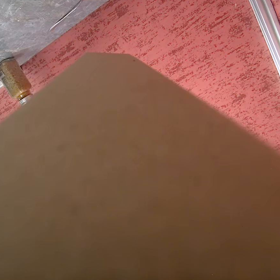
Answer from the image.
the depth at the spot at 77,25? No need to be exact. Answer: 656 millimetres
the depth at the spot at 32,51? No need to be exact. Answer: 573 millimetres
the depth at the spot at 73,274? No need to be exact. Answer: 71 millimetres
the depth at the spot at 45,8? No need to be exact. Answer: 385 millimetres
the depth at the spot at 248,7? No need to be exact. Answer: 659 millimetres
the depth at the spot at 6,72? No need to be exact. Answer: 505 millimetres
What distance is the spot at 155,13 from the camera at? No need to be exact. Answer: 654 millimetres
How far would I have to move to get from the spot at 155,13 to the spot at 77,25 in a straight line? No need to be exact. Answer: 248 millimetres
